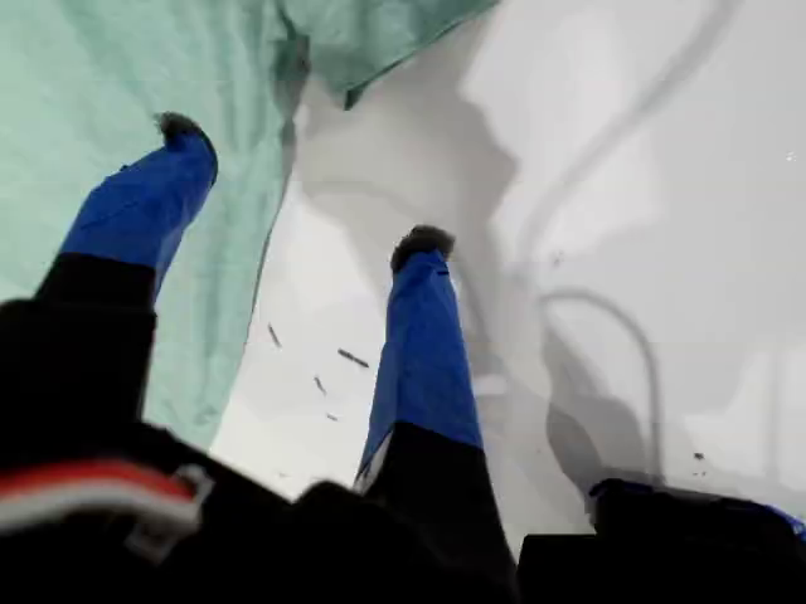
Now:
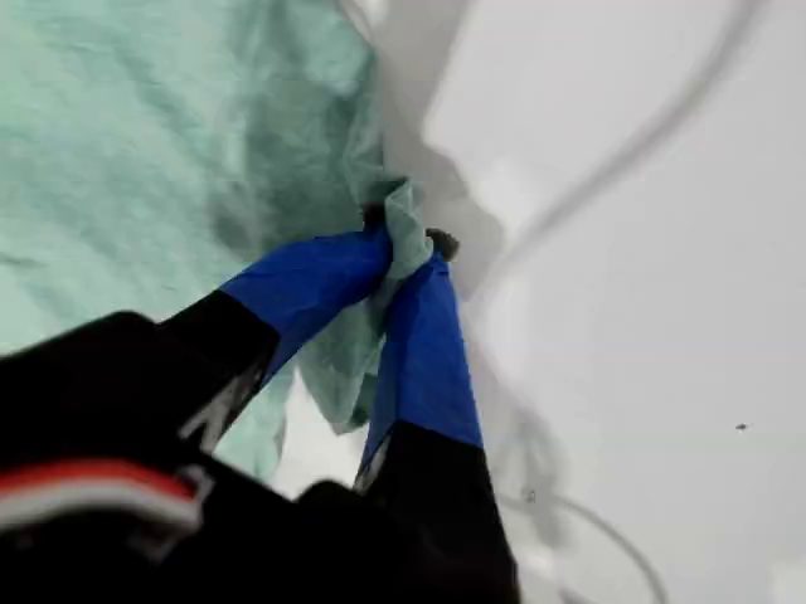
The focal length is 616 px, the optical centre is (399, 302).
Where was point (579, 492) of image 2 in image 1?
[600, 269]
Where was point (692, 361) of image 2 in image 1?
[759, 75]
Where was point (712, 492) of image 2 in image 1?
[750, 254]
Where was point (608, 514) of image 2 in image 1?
[628, 294]
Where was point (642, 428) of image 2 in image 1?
[686, 175]
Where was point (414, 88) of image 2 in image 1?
out of view
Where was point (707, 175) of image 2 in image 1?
out of view
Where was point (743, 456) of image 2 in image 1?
[795, 202]
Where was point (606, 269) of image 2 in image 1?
out of view
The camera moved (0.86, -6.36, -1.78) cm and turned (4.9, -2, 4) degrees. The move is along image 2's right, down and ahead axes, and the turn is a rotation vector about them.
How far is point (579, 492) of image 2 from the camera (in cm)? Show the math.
Same point in image 1: (600, 269)
Lens distortion: small
With the camera's turn undone = (600, 269) rotated by (-4.9, 2, -4) degrees = (623, 307)
Disparity in y = 307 - 492 = -185 px
Pixels from centre = 307 - 302 = 5 px
Depth = (focal length · move down - pixels from centre · move ahead) / disparity = (616 · (-6.36) - 5 · (-1.78)) / (-185) = (-3917.76 - (-8.9)) / (-185) = -3908.86 / (-185) = 21.1 cm
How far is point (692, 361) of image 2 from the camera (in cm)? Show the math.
Same point in image 1: (759, 75)
Lens distortion: small
With the camera's turn undone = (759, 75) rotated by (-4.9, 2, -4) degrees = (762, 104)
Disparity in y = 104 - 361 = -257 px
Pixels from centre = 104 - 302 = -198 px
Depth = (focal length · move down - pixels from centre · move ahead) / disparity = (616 · (-6.36) - (-198) · (-1.78)) / (-257) = (-3917.76 - 352.44) / (-257) = -4270.2 / (-257) = 16.6 cm
